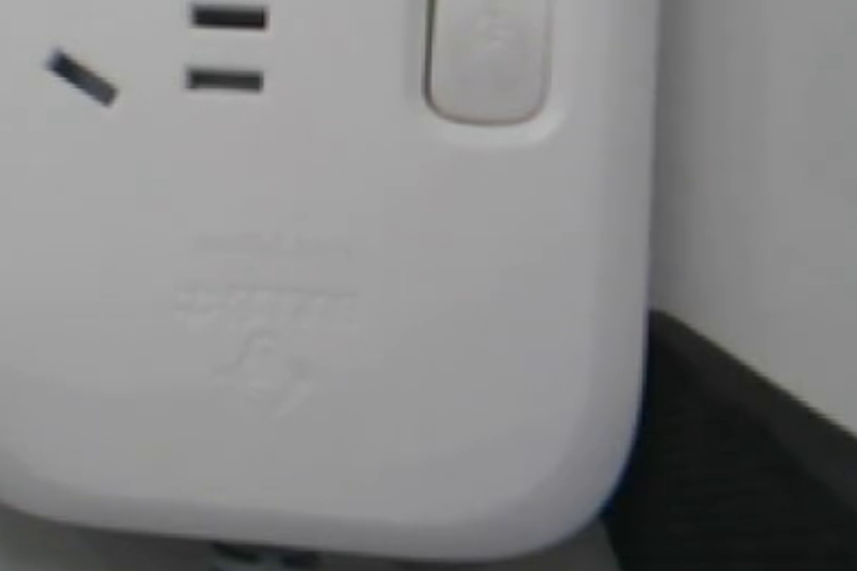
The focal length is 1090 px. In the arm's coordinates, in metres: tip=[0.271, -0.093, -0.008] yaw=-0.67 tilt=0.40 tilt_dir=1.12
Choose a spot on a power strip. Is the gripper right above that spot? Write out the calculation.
Power strip: at (300, 220)
Spot straight below the gripper: (287, 435)
Gap right in the picture ≈ 0.002 m
Gap up in the picture ≈ 0.025 m
Picture right, in the arm's axes = (cos(yaw), sin(yaw)) = (cos(-0.67), sin(-0.67)) = (0.784, -0.621)
Picture up, in the arm's axes = (-sin(yaw), cos(yaw)) = (0.621, 0.784)
Move = gap right × picture right + gap up × picture up = 0.002 × (0.784, -0.621) + 0.025 × (0.621, 0.784) = (0.017, 0.018) m
New position = tip + move = (0.271, -0.093) + (0.017, 0.018) = (0.288, -0.075) m
Length of the move = √(0.017² + 0.018²) = 0.025 m
Lined up (within 0.02 m)? 0.025 ≥ 0.02, so no
